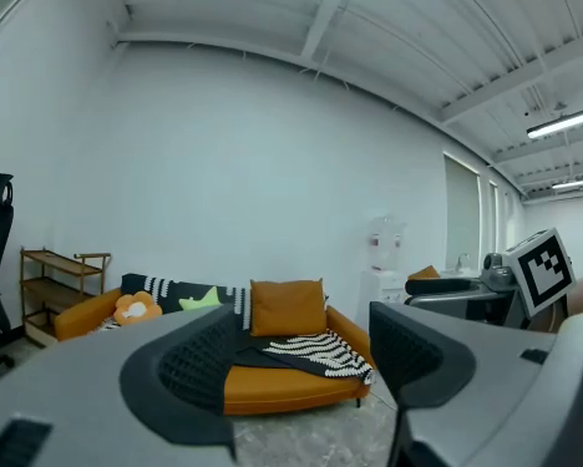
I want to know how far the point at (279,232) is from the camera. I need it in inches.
59.0 inches

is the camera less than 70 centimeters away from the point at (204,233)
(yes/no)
No

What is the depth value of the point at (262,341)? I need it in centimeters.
114.8 centimeters

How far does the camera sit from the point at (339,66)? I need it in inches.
55.5 inches

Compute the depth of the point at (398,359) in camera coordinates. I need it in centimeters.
6.4 centimeters

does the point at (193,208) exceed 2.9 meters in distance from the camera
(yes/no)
No

